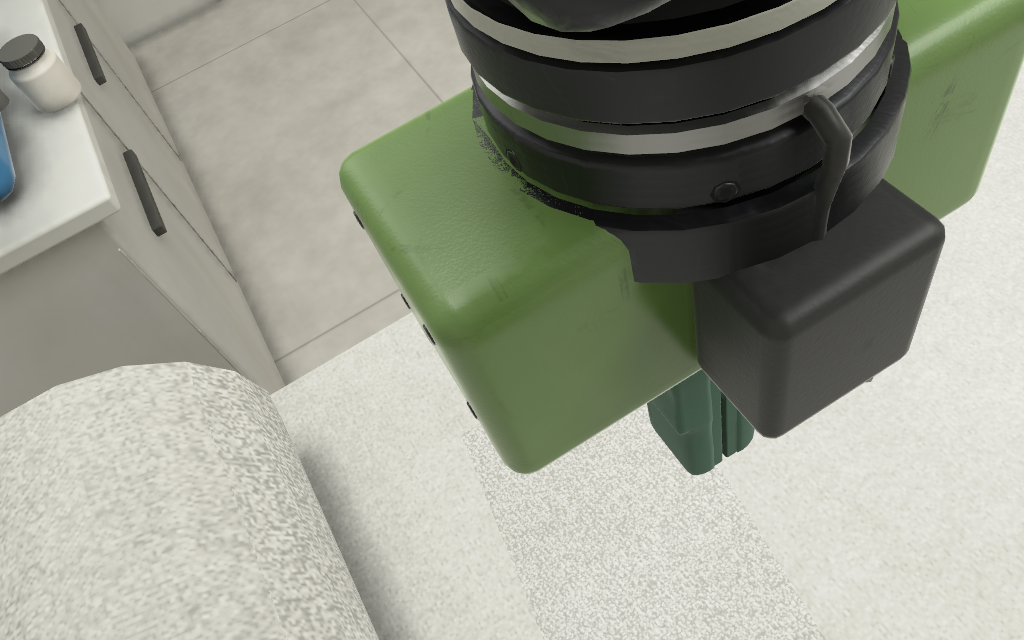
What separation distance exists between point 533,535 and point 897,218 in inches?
23.23

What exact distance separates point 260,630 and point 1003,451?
0.573 meters

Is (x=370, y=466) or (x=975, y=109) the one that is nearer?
(x=975, y=109)

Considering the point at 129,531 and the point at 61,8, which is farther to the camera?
the point at 61,8

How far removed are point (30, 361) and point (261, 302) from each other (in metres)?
0.719

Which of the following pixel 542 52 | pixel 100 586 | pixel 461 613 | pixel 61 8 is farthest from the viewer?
pixel 61 8

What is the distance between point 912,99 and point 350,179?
0.091 meters

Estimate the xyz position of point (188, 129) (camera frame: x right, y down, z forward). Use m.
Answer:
(-0.943, -0.556, 2.298)

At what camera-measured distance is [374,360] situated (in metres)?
0.804

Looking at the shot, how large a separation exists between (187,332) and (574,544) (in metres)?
0.867

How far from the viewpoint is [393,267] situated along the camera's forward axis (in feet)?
0.398

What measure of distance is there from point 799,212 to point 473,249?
0.151 ft

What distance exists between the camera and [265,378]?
1.544 m

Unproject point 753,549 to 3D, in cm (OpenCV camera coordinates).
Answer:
(19.2, 18.3, 62.7)

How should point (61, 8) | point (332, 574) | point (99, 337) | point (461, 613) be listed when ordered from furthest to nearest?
point (61, 8), point (99, 337), point (461, 613), point (332, 574)

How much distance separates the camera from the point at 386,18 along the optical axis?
7.896 feet

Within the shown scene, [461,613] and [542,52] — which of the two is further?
[461,613]

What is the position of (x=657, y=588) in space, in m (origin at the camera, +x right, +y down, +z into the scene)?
(0.115, 0.213, 0.625)

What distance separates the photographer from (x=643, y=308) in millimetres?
127

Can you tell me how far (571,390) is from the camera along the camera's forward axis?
0.133 metres

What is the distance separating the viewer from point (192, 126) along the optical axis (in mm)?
2302

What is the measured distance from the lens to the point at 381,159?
13.1cm

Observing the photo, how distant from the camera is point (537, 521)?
0.675 m
